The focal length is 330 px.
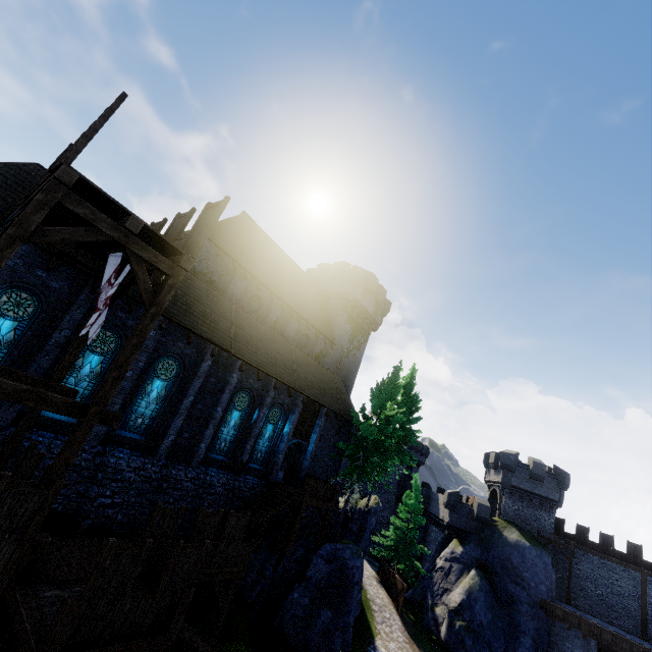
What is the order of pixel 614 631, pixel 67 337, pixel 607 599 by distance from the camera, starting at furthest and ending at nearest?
pixel 607 599 → pixel 614 631 → pixel 67 337

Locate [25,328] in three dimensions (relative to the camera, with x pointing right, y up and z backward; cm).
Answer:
(-1076, -9, -1170)

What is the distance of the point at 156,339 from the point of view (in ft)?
48.4

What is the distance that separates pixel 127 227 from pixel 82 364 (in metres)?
8.44

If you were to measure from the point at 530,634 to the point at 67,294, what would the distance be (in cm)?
3948

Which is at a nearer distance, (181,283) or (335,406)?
(181,283)

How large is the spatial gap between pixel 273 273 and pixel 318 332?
6360mm

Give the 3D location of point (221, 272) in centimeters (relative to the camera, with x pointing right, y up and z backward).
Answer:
(-675, 346, -2106)

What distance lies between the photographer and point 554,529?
34938 mm

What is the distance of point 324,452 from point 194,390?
1310 cm

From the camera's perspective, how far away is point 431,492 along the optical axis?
151 ft

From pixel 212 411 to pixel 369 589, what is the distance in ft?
75.9

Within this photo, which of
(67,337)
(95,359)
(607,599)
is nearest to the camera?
(67,337)

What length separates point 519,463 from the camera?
3550cm

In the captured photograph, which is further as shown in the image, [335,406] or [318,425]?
[335,406]

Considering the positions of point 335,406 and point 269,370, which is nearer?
point 269,370

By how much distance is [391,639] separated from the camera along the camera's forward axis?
23.6m

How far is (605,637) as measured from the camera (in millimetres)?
24766

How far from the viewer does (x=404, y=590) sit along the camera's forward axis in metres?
27.4

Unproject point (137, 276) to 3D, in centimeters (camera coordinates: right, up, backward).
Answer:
(-461, 121, -796)

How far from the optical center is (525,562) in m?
29.4

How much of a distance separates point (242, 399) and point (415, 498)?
83.7 feet

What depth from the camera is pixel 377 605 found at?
26.4m
